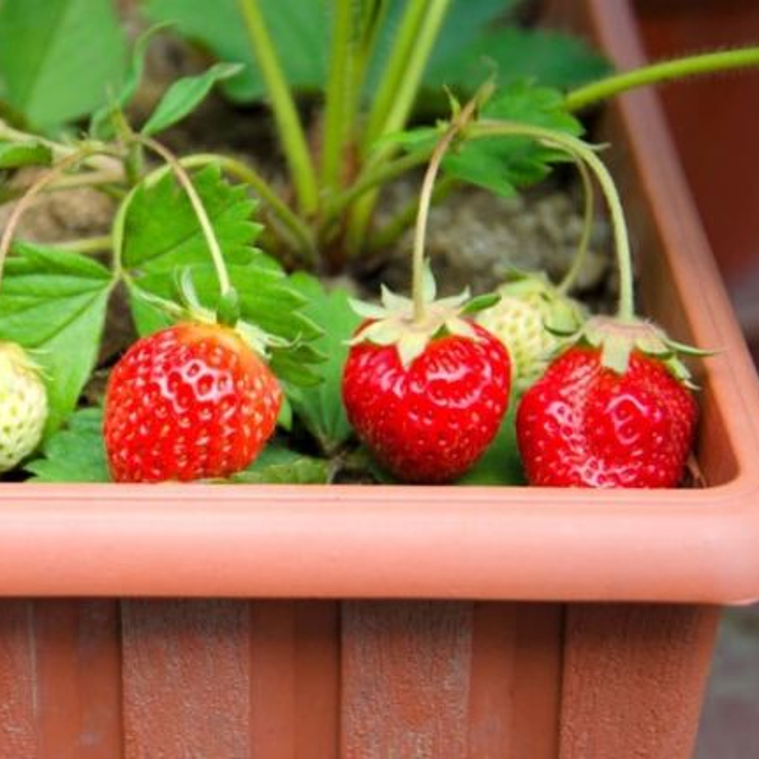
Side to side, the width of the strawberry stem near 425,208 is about 0.2 cm.
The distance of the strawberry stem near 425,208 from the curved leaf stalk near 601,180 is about 3.4 cm.
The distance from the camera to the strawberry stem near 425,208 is 52.8 cm.
